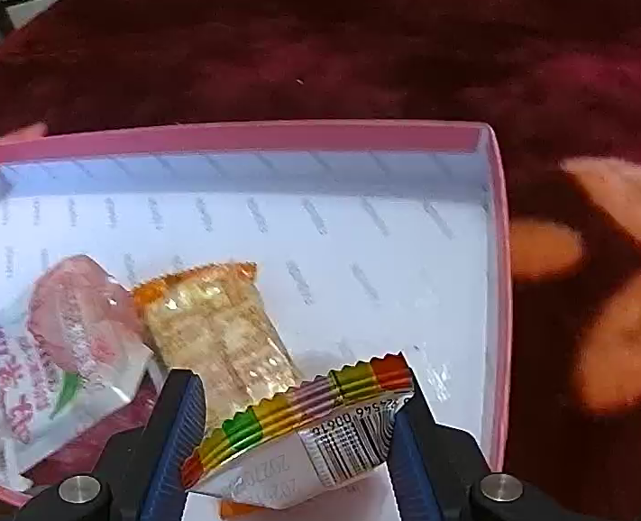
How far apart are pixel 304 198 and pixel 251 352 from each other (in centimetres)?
9.0

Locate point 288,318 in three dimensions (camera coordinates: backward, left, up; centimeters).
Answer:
(-21.0, 1.2, -2.2)

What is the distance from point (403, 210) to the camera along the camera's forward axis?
23.4cm

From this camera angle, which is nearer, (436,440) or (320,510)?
(436,440)

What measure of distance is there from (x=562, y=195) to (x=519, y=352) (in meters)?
0.082

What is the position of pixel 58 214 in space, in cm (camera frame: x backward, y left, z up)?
(-27.3, 14.0, 2.4)

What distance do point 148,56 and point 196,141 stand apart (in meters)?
0.190

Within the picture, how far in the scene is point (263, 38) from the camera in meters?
0.377

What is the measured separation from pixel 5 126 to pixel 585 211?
1.258ft

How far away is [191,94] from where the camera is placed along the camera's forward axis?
337 mm

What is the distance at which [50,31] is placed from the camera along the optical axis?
52.1 cm

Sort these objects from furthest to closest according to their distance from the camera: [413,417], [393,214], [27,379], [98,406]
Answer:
[393,214], [27,379], [98,406], [413,417]

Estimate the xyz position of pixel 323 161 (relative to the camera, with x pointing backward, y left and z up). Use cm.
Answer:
(-24.4, -0.1, 4.4)

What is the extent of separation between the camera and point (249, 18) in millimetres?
406

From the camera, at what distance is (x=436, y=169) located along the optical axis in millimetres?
232

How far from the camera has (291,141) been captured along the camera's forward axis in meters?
0.241

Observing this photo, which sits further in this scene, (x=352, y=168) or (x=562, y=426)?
(x=352, y=168)

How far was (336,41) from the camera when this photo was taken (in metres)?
0.358

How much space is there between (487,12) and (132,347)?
1.127 feet

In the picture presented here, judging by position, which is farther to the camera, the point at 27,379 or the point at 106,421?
the point at 27,379

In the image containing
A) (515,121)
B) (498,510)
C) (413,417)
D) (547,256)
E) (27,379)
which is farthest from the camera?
(515,121)

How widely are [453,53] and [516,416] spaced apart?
0.799ft

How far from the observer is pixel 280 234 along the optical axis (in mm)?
237
